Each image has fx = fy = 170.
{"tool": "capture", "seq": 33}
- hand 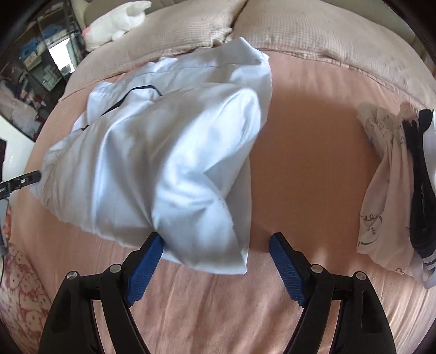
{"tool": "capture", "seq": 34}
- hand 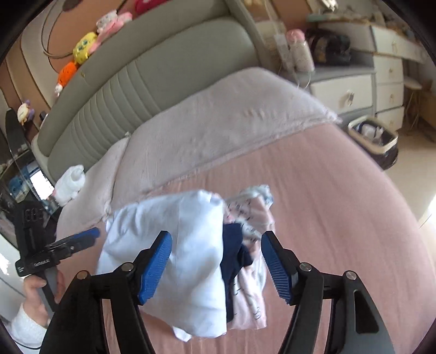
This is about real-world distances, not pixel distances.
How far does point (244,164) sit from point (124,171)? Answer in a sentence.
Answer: As the crow flies, point (124,171) to point (244,164) is 384 millimetres.
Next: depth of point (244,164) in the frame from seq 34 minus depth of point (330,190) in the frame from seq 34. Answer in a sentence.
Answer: The distance from the camera to point (244,164) in the frame from seq 34 exceeds that to point (330,190) in the frame from seq 34 by 120 millimetres.
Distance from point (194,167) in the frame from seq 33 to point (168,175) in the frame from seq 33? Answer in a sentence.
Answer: A straight line from point (168,175) in the frame from seq 33 to point (194,167) in the frame from seq 33 would be 19 millimetres long.
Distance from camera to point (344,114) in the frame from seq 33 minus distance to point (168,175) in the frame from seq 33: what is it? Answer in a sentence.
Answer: Measured from the camera, point (344,114) in the frame from seq 33 sits behind point (168,175) in the frame from seq 33 by 41 millimetres.
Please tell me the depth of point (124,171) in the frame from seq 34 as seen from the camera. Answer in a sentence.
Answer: The scene depth at point (124,171) in the frame from seq 34 is 480 millimetres.
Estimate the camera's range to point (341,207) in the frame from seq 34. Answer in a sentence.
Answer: Point (341,207) in the frame from seq 34 sits 191 millimetres from the camera.
